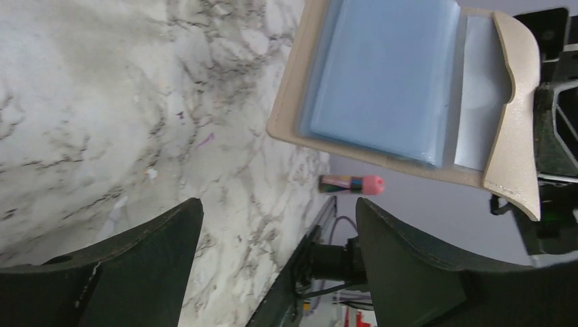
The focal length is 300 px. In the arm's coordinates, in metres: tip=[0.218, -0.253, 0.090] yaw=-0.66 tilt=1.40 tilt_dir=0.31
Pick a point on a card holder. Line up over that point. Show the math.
Card holder: pixel (508, 178)
Going straight down, the gripper lands at: (147, 202)
Error right in the image ≈ 0.024 m
Error up in the image ≈ 0.012 m
Image right, in the arm's axes = (cos(yaw), sin(yaw)) = (cos(-0.66), sin(-0.66)) = (0.790, -0.613)
Image up, in the arm's axes = (-sin(yaw), cos(yaw)) = (0.613, 0.790)
Move = error right × image right + error up × image up = 0.024 × (0.790, -0.613) + 0.012 × (0.613, 0.790) = (0.026, -0.005) m
Target = tip + move = (0.218, -0.253) + (0.026, -0.005) = (0.244, -0.258) m
Length of the move = √(0.026² + (-0.005)²) = 0.026 m
Lined up before moving (within 0.02 m)? 0.026 ≥ 0.02, so no
